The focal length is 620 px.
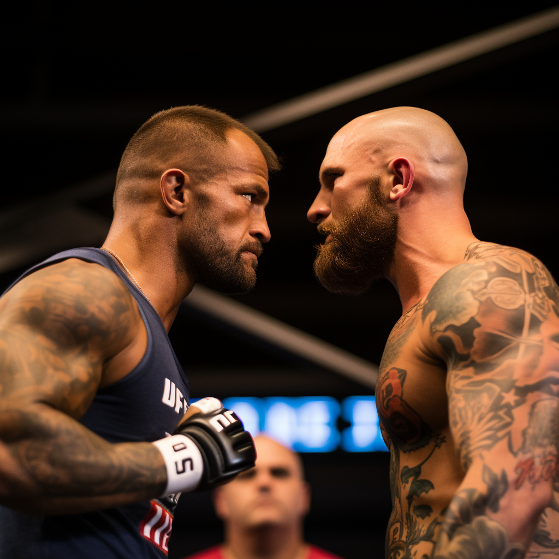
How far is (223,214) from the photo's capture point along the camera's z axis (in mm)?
2053

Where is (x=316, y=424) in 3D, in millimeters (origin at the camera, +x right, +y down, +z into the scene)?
(382, 1508, 6434)

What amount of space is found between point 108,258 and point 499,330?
1072mm

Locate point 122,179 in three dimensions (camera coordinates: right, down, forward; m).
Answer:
(-0.53, -0.34, 2.09)

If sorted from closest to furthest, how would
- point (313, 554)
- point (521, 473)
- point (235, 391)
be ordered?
point (521, 473), point (313, 554), point (235, 391)

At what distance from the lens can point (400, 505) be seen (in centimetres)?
176

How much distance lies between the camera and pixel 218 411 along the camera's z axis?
5.77ft

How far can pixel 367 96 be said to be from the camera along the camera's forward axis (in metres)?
3.83

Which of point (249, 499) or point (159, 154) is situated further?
point (249, 499)

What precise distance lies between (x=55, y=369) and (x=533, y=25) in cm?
355

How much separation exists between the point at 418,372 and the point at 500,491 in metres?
0.43

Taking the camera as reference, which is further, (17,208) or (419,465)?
(17,208)

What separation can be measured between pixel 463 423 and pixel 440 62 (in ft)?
9.44

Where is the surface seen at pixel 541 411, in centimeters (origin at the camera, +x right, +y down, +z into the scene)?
(59, 30, 141)

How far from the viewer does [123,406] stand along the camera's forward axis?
5.29ft

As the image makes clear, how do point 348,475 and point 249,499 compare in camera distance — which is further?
point 348,475

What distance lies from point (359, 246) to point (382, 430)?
63 cm

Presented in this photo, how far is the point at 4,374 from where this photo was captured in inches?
52.4

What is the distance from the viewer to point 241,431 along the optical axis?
174cm

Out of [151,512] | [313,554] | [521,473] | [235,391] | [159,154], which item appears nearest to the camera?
[521,473]

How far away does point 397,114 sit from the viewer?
2.20m

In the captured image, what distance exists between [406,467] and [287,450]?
7.41 ft

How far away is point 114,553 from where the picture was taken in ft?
5.04
